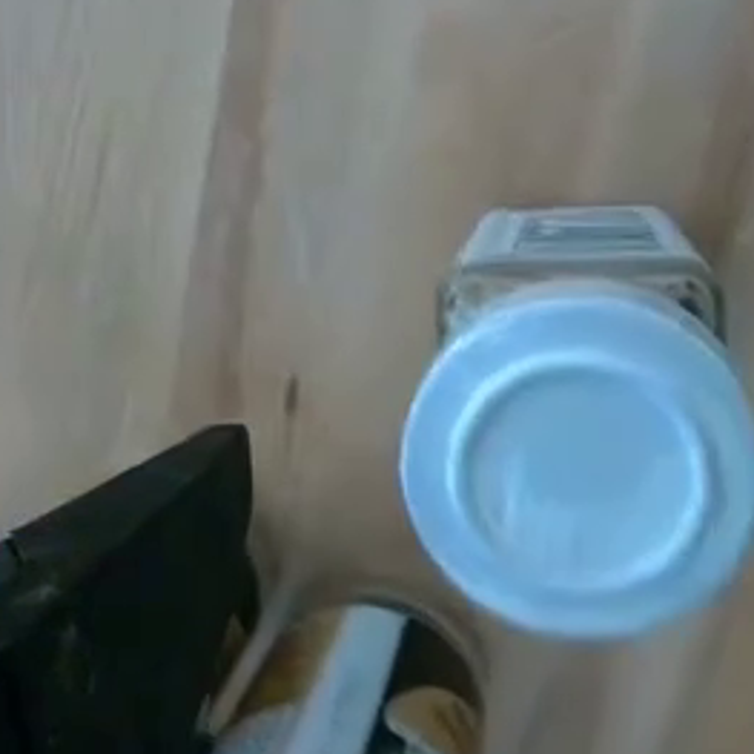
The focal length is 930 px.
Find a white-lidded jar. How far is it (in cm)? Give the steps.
Position in the image: (577, 431)
Edge pixels: (408, 422), (752, 422)
Size in the image = 752 - 408 = 344 px
Real size: about 4.2 cm
Distance = focal length * real size / size in the image = 930 * 4.2 / 344 = 11.4 cm
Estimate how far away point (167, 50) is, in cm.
22.1
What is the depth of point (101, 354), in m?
0.24
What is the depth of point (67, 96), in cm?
22.8
